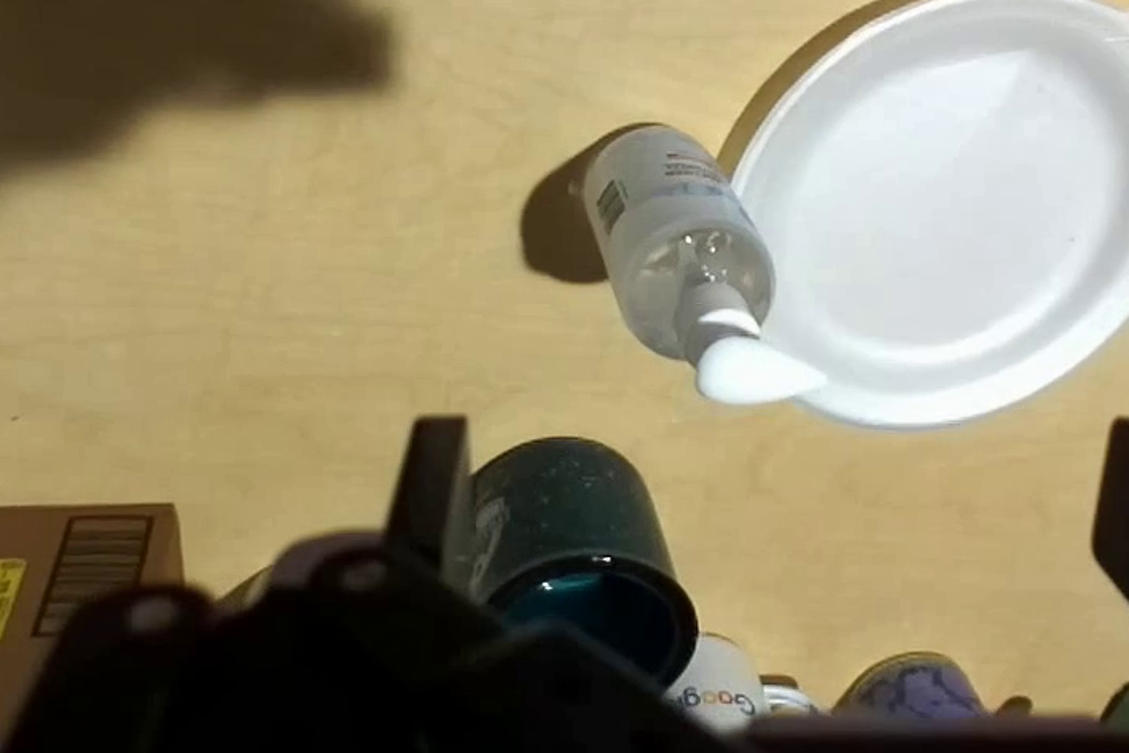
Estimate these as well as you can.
If the image were cropped to keep only x >= width / 2, would the plate at (967, 169) be cut out? Format: JSON
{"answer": "no"}
Which way should a virtual pan shift the view, left or right, so that the plate at (967, 169) drifts toward the centre? Format: JSON
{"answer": "right"}
